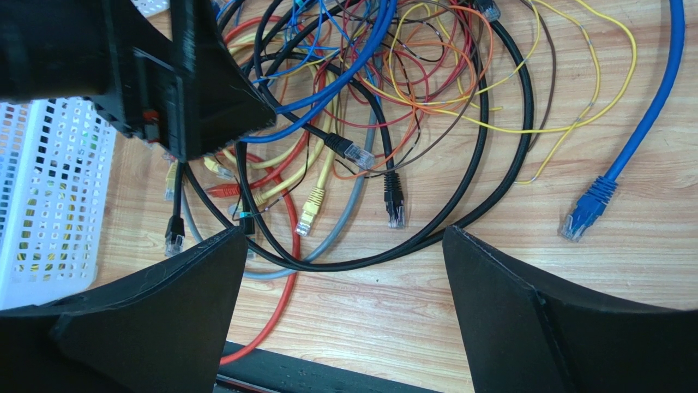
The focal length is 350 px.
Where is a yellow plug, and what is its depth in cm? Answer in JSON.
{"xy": [311, 208], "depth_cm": 30.1}
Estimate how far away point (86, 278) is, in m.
0.40
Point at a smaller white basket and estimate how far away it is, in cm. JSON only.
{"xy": [56, 138], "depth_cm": 35.6}
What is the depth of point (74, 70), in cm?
17.2
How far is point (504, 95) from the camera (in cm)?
26.3
